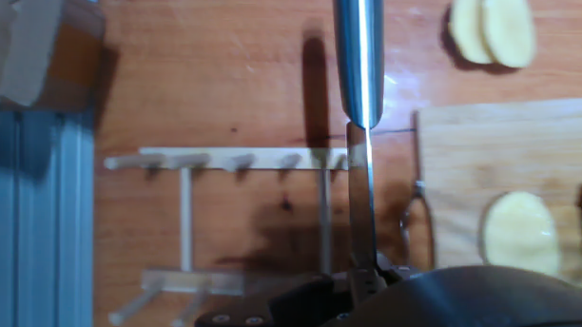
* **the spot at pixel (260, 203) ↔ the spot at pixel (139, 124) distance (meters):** 0.14
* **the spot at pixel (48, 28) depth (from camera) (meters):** 0.29
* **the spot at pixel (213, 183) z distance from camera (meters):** 0.42
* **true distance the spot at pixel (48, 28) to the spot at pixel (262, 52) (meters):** 0.18
